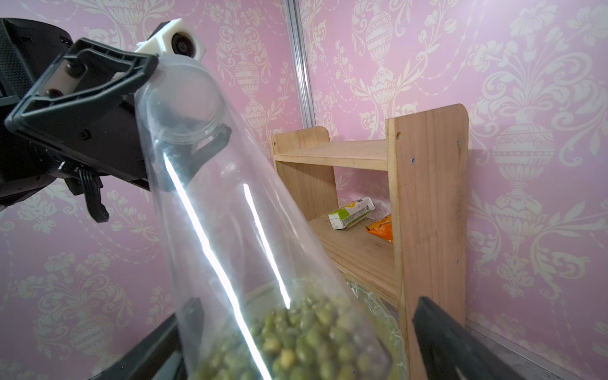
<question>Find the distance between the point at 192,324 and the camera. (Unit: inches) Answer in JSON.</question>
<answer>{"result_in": 3.1}</answer>
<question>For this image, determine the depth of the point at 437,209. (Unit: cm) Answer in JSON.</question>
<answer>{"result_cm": 34.9}</answer>
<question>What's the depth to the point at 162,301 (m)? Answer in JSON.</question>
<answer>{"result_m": 0.649}</answer>
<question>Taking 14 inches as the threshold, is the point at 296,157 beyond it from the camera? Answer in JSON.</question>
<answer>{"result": true}</answer>
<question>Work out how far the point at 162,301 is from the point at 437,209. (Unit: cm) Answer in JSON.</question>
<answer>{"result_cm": 75.1}</answer>
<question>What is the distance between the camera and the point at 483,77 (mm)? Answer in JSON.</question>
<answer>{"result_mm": 403}</answer>
